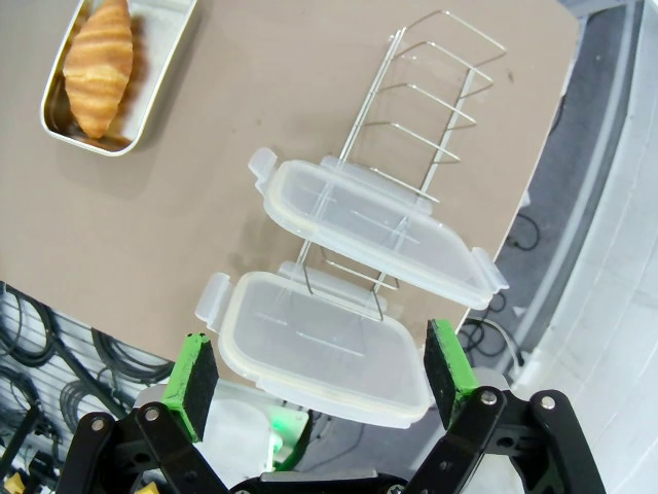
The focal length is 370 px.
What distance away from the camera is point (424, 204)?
0.391 m

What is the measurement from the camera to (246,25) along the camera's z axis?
32.8 centimetres

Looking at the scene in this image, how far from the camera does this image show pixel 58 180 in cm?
34.2

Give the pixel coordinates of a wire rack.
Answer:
[444,95]

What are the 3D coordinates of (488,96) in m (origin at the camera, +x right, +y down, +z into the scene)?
(0.176, -0.178, 0.373)

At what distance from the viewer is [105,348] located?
0.511 metres

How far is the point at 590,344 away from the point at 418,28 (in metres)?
1.387

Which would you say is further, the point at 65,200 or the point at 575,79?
the point at 575,79

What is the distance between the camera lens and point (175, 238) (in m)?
0.370

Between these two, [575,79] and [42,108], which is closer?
[42,108]

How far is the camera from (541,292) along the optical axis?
149.5 cm

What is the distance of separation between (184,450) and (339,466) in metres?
1.860

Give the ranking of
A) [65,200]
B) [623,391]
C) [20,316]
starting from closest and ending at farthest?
1. [65,200]
2. [20,316]
3. [623,391]

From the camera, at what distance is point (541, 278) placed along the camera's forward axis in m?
1.496

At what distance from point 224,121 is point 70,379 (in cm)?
53.2

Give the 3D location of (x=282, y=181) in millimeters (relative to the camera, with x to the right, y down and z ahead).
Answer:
(-38, -54, 276)

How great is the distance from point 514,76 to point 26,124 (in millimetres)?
587

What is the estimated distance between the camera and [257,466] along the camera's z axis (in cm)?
57.5
